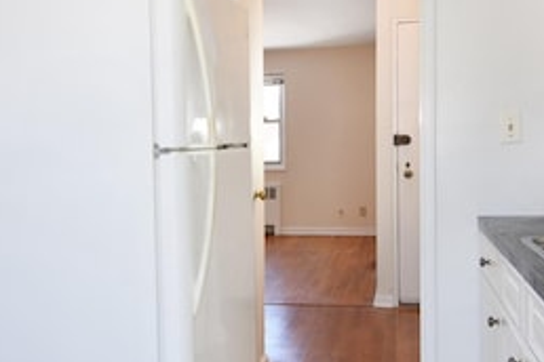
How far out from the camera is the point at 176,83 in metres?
1.53

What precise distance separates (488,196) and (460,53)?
52 cm

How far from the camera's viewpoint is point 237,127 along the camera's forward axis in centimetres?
204

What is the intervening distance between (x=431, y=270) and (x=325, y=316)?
210cm

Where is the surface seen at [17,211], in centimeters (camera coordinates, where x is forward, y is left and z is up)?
(165, 70, -8)

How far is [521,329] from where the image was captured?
1.49 m

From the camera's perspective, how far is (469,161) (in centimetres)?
227

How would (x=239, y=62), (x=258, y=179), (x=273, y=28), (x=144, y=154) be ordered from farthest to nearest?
(x=273, y=28)
(x=258, y=179)
(x=239, y=62)
(x=144, y=154)

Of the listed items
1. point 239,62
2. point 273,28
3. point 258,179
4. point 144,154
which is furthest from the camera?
point 273,28

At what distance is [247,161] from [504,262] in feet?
2.97

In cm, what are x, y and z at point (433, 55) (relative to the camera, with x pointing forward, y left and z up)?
(228, -58, 46)

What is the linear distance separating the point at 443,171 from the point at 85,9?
1388 millimetres

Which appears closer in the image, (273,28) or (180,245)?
(180,245)

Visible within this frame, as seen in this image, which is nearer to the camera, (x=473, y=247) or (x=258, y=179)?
(x=473, y=247)

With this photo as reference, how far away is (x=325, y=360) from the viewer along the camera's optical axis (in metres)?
3.44

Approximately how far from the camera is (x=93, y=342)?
161 centimetres

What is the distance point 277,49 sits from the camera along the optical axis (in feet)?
25.1

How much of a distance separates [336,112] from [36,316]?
20.7 ft

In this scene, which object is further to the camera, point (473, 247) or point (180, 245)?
point (473, 247)

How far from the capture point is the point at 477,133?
2.26 m

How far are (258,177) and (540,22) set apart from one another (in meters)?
1.32

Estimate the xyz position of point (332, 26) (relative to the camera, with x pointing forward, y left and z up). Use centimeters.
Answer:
(626, -59, 159)

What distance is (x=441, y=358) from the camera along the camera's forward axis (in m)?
2.33
